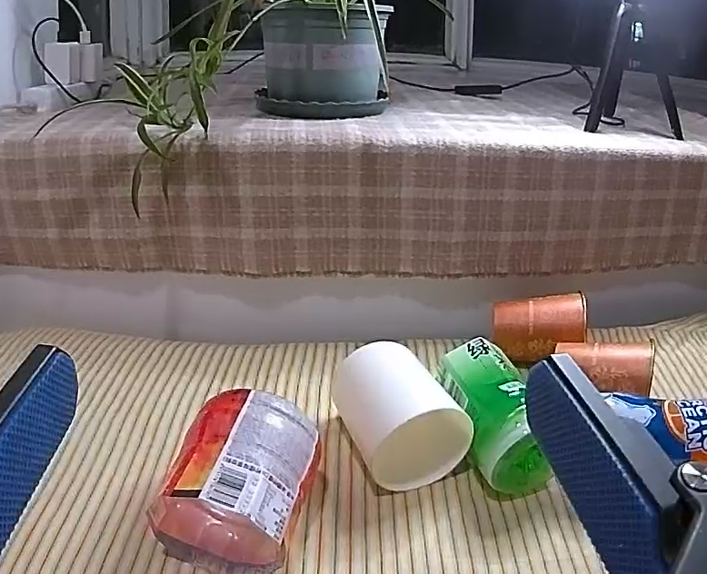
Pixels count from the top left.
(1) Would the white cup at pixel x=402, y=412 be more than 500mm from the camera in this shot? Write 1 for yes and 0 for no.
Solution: 0
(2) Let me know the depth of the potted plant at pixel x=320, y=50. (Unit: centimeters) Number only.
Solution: 52.1
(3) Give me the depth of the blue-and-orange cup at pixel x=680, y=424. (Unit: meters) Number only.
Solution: 0.338
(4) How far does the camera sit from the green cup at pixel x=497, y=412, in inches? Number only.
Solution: 14.3
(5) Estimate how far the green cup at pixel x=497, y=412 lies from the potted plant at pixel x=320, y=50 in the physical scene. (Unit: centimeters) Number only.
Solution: 37.8
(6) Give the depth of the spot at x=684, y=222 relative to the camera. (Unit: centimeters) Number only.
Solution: 53.5
